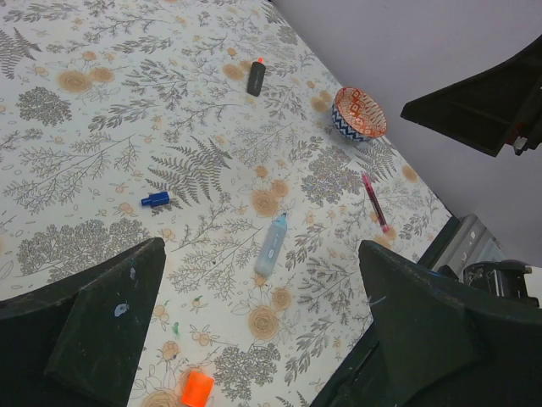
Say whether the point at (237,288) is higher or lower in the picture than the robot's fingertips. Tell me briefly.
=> The point at (237,288) is lower in the picture.
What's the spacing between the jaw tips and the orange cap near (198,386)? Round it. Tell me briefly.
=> The separation between the fingertips and the orange cap near (198,386) measures 26 centimetres.
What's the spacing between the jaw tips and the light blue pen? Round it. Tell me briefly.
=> The separation between the fingertips and the light blue pen measures 30 centimetres.
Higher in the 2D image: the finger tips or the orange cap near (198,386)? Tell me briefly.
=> In the 2D image, the finger tips appear higher than the orange cap near (198,386).
